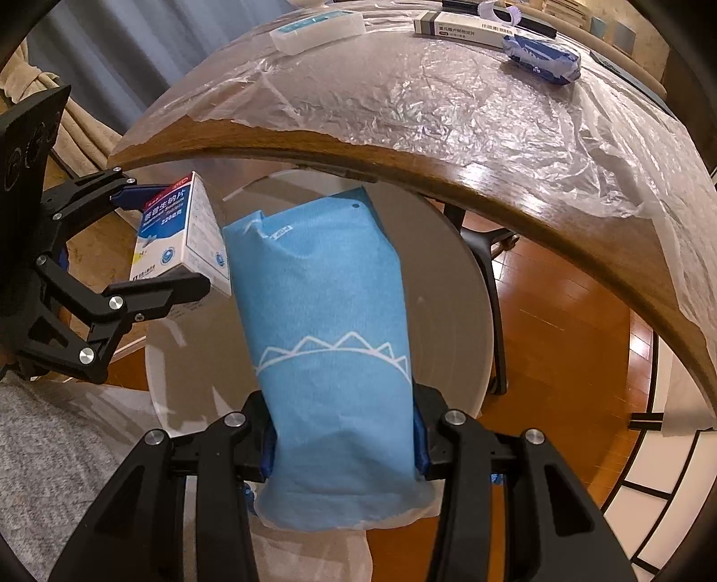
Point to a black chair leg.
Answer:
(496,316)

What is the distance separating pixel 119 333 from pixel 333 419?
0.303ft

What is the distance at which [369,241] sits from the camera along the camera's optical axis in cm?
8.6

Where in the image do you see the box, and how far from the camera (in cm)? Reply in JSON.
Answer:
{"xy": [193, 242], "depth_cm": 11.4}

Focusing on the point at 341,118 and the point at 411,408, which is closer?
the point at 411,408

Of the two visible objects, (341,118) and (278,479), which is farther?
(341,118)

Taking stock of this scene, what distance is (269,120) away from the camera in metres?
0.127

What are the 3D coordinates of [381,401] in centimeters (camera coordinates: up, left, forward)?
(-2.8, -1.0, 7.3)

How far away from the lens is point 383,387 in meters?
0.074

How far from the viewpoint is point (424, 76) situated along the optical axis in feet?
0.380

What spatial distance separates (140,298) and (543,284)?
1.210m

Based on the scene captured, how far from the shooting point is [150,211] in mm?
128

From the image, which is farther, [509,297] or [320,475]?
[509,297]

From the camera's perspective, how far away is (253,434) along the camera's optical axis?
72mm

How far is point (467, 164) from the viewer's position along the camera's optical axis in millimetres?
93

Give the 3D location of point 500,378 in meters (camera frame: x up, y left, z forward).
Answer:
(-0.248, -0.505, 0.779)

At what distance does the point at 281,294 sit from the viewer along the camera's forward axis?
3.03 inches

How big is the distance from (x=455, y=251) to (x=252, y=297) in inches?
5.20

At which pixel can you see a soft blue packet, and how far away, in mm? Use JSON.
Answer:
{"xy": [332, 336], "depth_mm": 76}
